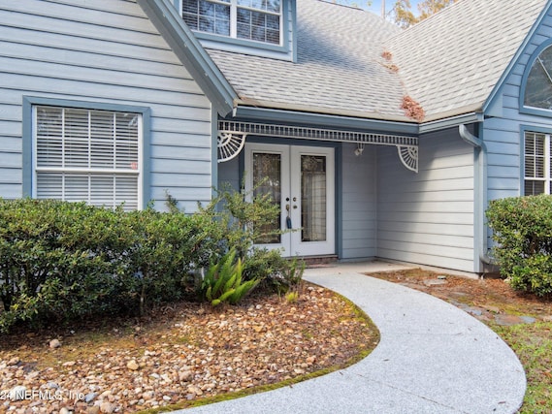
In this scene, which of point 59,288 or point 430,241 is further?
point 430,241

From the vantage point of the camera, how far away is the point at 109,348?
374 cm

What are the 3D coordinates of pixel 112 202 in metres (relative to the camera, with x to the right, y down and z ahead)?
(-2.09, -0.06, 5.70)

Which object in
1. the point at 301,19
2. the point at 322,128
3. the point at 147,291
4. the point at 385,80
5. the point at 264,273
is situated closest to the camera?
the point at 147,291

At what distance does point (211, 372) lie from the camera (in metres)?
3.29

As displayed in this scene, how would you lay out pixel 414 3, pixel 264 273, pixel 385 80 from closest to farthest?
1. pixel 264 273
2. pixel 385 80
3. pixel 414 3

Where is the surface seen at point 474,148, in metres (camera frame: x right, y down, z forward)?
(3.19, -0.93, 7.00)

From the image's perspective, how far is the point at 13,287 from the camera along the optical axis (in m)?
3.89

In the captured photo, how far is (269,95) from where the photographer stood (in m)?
6.80

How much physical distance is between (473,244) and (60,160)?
20.1 feet

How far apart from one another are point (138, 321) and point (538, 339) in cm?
390

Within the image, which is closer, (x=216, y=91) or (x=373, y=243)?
(x=216, y=91)

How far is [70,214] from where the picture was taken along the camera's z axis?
4116 millimetres

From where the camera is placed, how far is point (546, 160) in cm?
779

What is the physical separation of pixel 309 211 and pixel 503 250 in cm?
344

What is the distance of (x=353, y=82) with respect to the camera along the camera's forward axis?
836 centimetres

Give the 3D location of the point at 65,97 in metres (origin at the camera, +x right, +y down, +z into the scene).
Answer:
(-2.55, -1.33, 5.43)

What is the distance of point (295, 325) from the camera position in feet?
14.5

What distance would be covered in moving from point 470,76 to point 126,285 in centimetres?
636

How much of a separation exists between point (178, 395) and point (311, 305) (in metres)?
2.44

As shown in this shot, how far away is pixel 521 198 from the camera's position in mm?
6321

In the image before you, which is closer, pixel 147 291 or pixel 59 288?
pixel 59 288

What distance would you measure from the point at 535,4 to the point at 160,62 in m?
6.27
